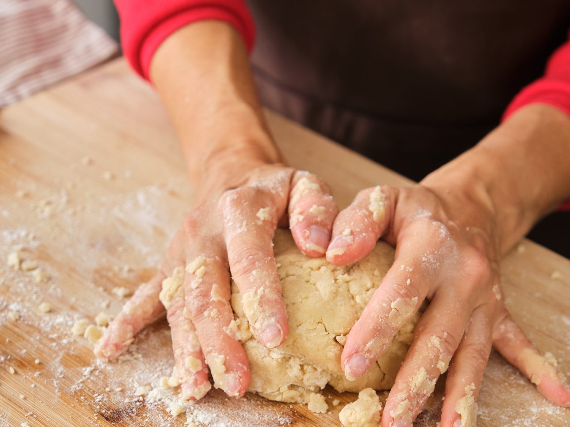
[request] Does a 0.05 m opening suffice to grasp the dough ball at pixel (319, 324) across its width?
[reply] No.
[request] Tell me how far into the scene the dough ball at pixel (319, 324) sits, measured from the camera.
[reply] 0.75 m.
